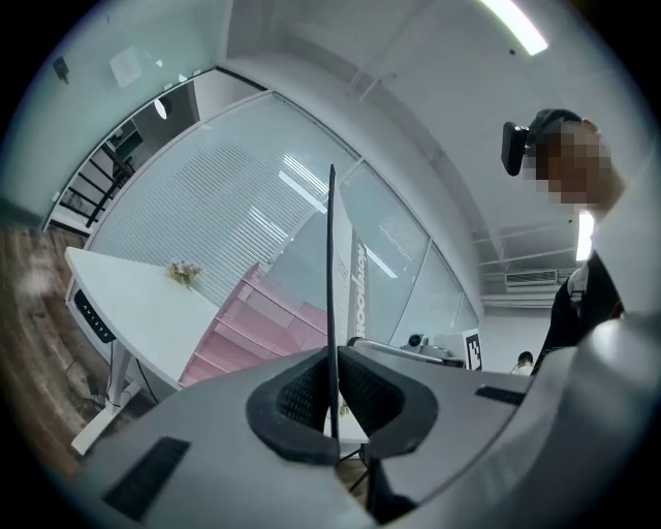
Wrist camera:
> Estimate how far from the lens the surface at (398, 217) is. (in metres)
1.248 metres
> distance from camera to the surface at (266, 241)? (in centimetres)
81.6 centimetres
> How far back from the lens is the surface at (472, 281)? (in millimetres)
1846 millimetres
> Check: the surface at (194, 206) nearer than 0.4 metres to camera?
no
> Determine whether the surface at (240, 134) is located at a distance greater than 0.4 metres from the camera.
yes
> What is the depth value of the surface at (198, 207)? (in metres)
0.662 metres
